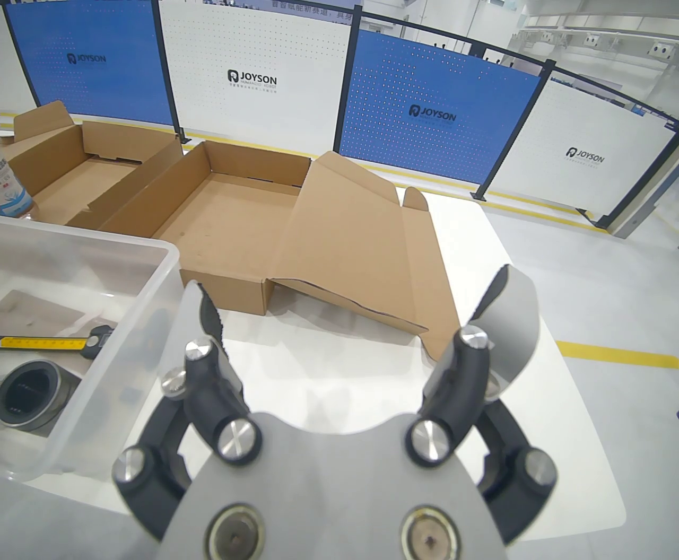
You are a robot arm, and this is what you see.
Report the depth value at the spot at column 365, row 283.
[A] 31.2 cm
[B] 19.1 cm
[A] 31.2 cm

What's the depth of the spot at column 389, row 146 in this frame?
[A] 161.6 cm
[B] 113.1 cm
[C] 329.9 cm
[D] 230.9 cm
[D] 230.9 cm

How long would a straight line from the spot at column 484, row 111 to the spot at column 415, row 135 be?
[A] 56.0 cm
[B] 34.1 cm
[A] 56.0 cm

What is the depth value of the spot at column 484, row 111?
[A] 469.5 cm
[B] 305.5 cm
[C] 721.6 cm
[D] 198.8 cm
[D] 198.8 cm

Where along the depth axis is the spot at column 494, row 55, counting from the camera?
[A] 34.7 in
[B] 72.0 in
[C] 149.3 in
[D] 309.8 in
[B] 72.0 in

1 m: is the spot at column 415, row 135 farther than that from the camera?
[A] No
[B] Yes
[B] Yes

